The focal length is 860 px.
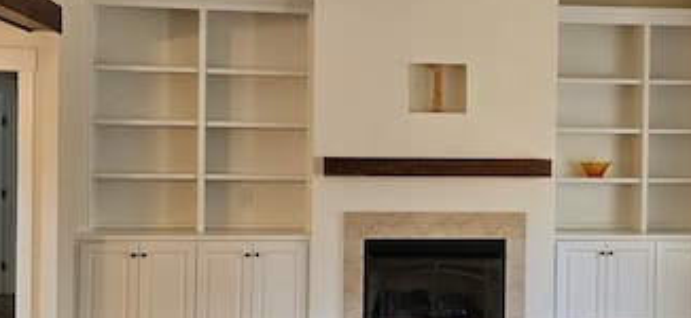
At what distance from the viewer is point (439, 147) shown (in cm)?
591

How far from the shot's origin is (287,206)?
6700 mm

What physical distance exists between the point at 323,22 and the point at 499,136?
144 cm

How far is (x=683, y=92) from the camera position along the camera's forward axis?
22.2 feet

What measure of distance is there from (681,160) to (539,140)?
1619mm

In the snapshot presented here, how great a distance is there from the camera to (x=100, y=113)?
21.5 ft

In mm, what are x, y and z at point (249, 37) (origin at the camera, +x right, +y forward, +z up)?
(-720, 6653, 923)

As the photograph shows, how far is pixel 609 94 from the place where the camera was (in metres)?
6.83

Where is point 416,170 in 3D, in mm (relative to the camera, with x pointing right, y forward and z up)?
(485, 5836, -79)

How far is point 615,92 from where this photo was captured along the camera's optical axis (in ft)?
22.4

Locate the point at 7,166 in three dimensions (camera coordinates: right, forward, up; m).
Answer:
(-3.17, 8.50, -0.07)

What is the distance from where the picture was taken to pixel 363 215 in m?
5.90

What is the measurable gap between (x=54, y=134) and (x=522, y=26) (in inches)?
124

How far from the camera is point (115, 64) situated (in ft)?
21.2

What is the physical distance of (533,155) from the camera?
5948 mm

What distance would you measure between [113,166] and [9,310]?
7.50 ft

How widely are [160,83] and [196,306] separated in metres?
1.71

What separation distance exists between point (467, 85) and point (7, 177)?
191 inches
